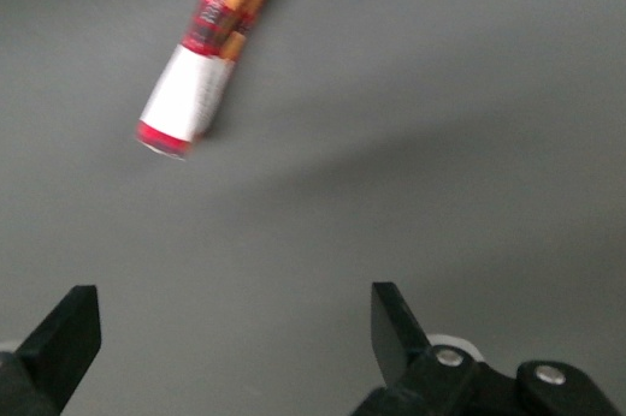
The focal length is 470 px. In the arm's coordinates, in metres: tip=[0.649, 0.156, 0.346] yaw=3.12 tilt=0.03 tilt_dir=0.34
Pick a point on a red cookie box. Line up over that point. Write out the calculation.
Red cookie box: pixel (216, 30)
Spot straight below the gripper: (261, 131)
Error right in the image: about -0.032 m
Error up in the image: about 0.100 m
Image right, in the arm's axes = (cos(yaw), sin(yaw)) = (cos(3.12), sin(3.12)) = (-1.000, 0.022)
Image up, in the arm's axes = (-sin(yaw), cos(yaw)) = (-0.022, -1.000)
Move = error right * image right + error up * image up = -0.032 * (-1.000, 0.022) + 0.100 * (-0.022, -1.000) = (0.030, -0.101) m
Target = tip + move = (0.649, 0.156) + (0.030, -0.101) = (0.679, 0.055) m
Distance to move = sqrt(0.030^2 + (-0.101)^2) = 0.105 m
Lined up already (within 0.02 m)? 0.105 >= 0.02, so no
